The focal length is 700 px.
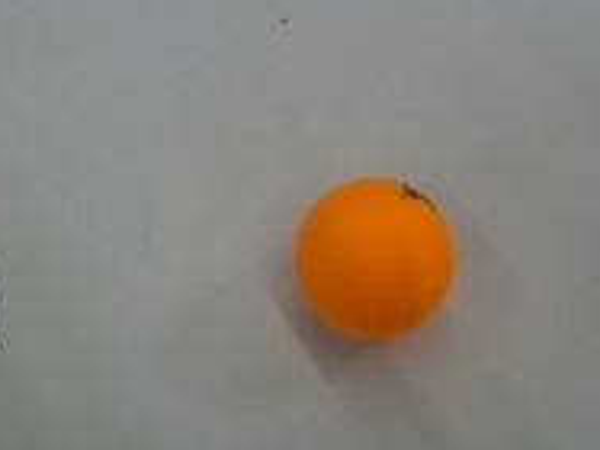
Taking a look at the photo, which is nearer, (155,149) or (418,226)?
(418,226)

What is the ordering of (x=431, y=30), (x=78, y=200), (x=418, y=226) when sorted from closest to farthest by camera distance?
(x=418, y=226) → (x=78, y=200) → (x=431, y=30)

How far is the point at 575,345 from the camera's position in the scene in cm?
19.0

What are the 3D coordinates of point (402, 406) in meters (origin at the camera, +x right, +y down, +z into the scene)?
(0.026, 0.047, 0.184)

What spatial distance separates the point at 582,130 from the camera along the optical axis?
0.709 ft

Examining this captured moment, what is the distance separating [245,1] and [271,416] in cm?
13.9

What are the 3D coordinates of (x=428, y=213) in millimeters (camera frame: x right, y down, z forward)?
(31, -3, 169)

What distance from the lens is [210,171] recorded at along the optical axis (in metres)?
0.213

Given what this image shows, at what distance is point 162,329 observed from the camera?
0.194 m

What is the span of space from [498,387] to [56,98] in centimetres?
16.1

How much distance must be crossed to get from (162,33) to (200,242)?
0.079 metres

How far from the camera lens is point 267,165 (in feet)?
0.700

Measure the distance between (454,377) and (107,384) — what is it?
92mm

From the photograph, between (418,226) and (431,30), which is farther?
(431,30)

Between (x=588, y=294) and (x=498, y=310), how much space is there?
1.00 inches

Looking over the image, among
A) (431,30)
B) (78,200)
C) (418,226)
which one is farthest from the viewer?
(431,30)

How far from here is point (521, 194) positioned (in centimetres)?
20.8

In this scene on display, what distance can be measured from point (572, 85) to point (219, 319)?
0.133 meters

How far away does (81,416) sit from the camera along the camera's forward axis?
184 millimetres

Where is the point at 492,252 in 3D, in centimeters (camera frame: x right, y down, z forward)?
(5.5, 0.8, 20.1)

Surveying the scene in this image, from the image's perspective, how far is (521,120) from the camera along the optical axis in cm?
21.8

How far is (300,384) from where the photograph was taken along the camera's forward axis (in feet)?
0.614
